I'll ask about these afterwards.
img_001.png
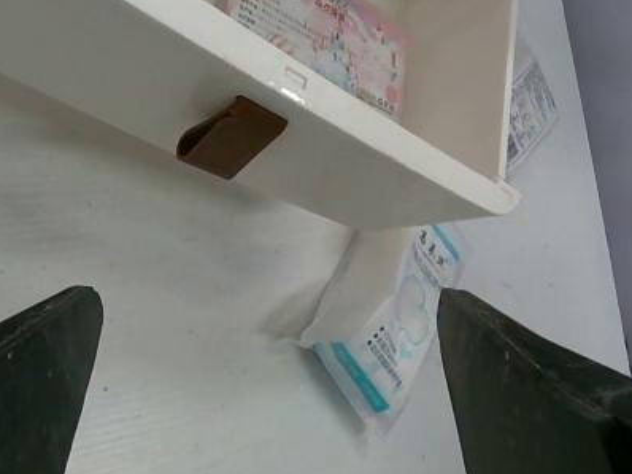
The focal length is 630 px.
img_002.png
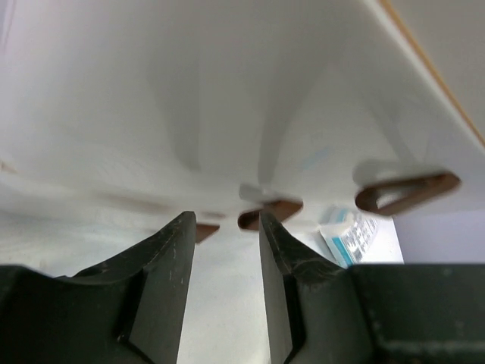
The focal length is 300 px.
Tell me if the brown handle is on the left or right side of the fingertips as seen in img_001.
left

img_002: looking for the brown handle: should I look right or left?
right

